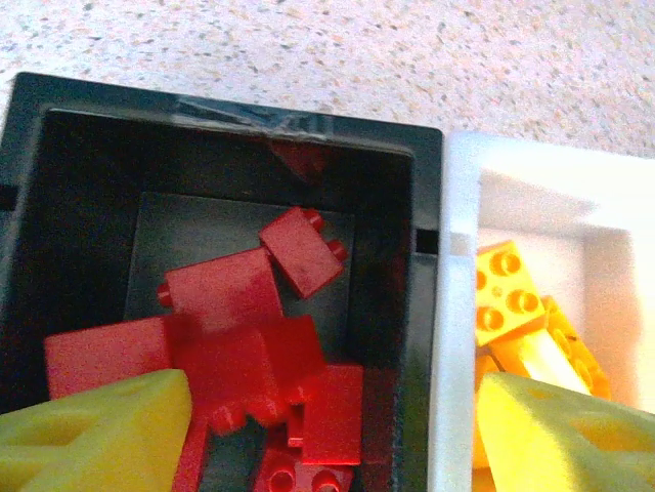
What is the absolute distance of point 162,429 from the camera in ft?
0.26

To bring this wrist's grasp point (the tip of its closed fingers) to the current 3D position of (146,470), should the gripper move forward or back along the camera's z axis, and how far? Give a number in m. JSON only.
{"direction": "back", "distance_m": 0.019}

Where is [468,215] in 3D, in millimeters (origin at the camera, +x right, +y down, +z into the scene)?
(41, -9, 115)

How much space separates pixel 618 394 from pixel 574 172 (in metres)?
0.12

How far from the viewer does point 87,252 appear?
0.13m

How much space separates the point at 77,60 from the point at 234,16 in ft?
0.25

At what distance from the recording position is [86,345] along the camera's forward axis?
0.11m

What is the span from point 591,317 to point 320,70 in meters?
0.18

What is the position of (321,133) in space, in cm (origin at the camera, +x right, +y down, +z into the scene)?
(-0.2, -3.2, 11.3)

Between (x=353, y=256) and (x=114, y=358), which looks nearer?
(x=114, y=358)

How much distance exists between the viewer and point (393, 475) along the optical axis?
0.340 feet

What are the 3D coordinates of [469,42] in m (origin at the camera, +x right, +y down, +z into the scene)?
(0.077, -0.110, 0.214)

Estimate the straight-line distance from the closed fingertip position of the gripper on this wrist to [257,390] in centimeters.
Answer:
3.1

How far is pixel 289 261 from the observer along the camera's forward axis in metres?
0.15

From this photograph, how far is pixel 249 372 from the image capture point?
4.54 inches

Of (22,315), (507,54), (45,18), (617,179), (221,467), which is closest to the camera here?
(22,315)

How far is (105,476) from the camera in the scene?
6.2 centimetres

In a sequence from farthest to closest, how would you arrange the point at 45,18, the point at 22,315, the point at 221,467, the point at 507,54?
the point at 507,54 > the point at 45,18 > the point at 221,467 > the point at 22,315

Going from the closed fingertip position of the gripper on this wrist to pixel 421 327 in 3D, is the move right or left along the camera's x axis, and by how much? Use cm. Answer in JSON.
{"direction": "right", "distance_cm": 2.4}

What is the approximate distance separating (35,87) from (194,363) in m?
0.09

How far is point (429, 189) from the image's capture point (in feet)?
0.38

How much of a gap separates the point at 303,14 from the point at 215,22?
4.4 centimetres

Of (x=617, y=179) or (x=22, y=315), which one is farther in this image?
(x=617, y=179)

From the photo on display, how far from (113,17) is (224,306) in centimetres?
15.4

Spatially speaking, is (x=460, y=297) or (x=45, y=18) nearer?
(x=460, y=297)

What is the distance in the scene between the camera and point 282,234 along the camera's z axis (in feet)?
0.50

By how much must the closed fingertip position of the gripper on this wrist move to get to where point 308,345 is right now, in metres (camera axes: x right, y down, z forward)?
(-0.008, -0.001, 0.040)
